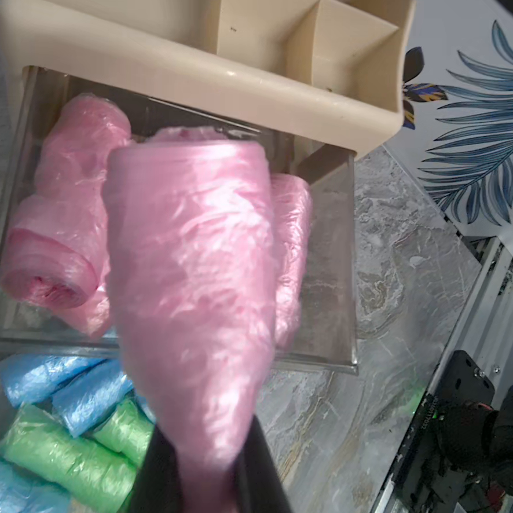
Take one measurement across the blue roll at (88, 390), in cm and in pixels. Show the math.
Actual size ≈ 3.9 cm
Endpoints: (79, 376), (107, 417)
Apparent size = sqrt((107 - 79)^2 + (417 - 376)^2) = 50 px
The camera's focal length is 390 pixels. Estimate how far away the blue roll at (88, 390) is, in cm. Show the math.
Distance = focal length * actual size / apparent size = 390 * 3.9 / 50 = 30.4 cm
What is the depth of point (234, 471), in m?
0.076
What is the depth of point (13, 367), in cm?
30.0
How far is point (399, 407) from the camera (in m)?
0.462
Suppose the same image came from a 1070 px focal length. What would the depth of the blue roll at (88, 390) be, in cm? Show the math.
Distance = focal length * actual size / apparent size = 1070 * 3.9 / 50 = 83.5 cm
